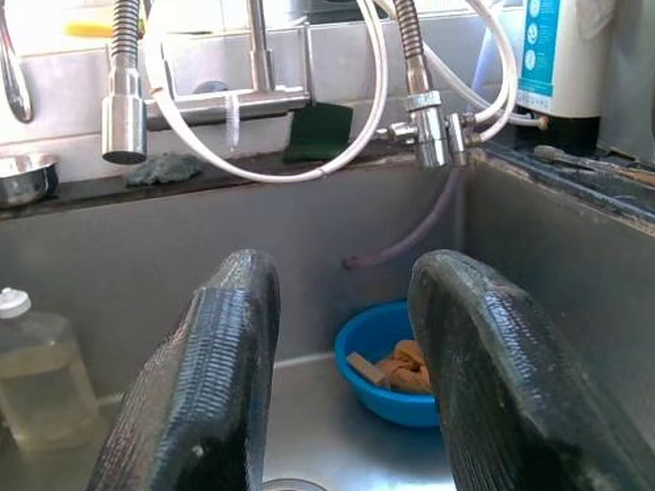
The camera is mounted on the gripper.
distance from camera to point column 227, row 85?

0.529m

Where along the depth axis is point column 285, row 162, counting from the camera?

0.534m

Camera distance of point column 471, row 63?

0.564m

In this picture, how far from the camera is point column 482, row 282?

0.078m

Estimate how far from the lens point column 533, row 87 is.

0.533m

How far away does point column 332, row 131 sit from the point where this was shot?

0.552m

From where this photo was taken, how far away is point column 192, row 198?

0.495m

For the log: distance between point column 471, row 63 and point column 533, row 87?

0.072m

